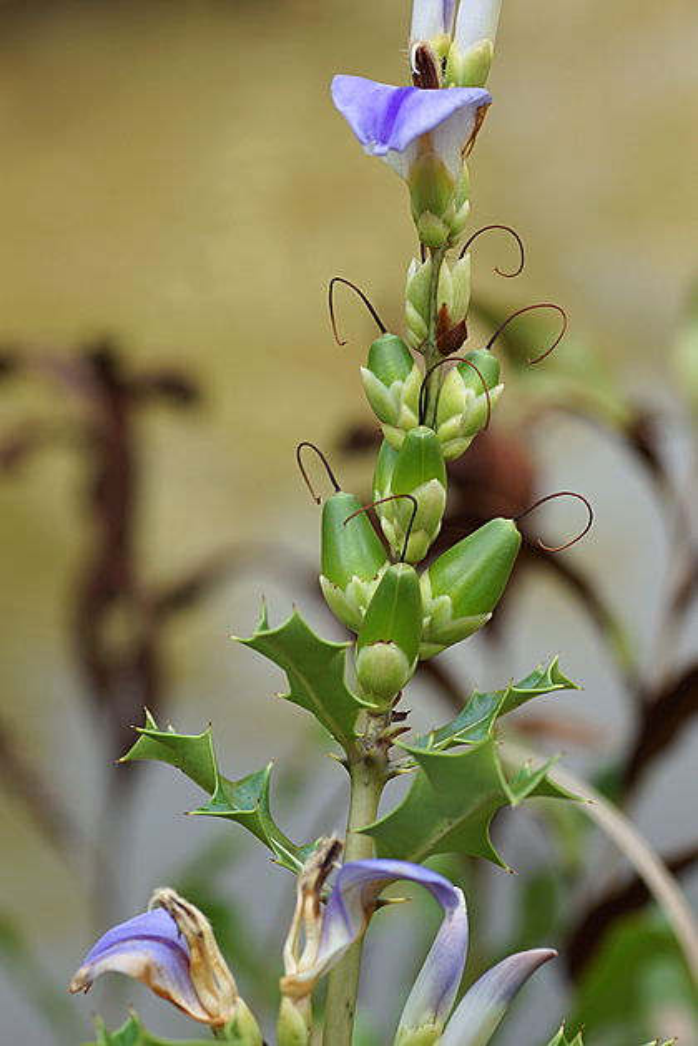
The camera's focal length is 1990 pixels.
How long do you think the green fruit capsule at (389, 636) is? 2.7 cm
Quick one: depth of the holly-like leaf at (454, 804)? 36.3 cm
What gripper opening do I need for the holly-like leaf at (454, 804)? 2.6 cm
What does the green fruit capsule at (389, 636) measure across? 1.1 cm
For this image, determine the depth of the purple flower at (172, 962). 36.3 cm
